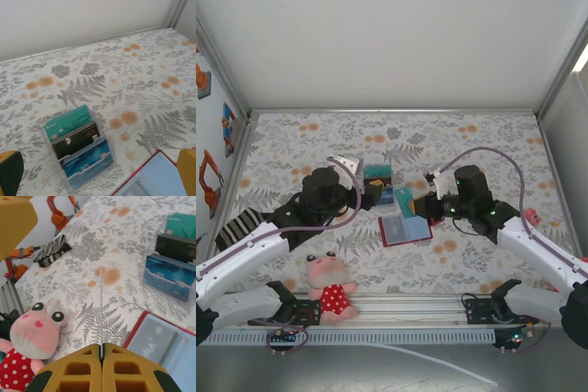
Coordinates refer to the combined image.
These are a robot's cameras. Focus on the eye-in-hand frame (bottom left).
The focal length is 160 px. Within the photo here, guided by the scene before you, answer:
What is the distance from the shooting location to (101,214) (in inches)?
20.75

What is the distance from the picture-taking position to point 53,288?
0.483 meters

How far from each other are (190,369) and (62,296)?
0.338 meters

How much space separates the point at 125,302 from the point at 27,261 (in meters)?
0.543

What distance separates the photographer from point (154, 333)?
0.846 ft

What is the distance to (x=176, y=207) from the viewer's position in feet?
1.192

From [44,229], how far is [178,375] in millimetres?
681

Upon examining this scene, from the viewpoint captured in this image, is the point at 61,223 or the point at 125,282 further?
the point at 61,223

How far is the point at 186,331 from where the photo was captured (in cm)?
24.2

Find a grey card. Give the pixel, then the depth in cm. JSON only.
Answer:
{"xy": [156, 340], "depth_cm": 25.2}

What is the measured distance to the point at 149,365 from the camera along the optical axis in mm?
66

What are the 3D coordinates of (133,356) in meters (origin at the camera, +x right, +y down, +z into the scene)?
(0.017, 0.029, 0.074)

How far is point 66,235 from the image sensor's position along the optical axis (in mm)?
588

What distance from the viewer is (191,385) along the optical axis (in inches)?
8.18

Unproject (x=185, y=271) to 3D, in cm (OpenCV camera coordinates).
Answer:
(13.1, -3.4, 23.8)

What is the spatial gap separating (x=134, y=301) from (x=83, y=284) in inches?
6.07

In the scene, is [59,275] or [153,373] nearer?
[153,373]

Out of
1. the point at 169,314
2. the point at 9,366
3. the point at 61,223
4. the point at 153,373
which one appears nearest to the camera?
the point at 153,373
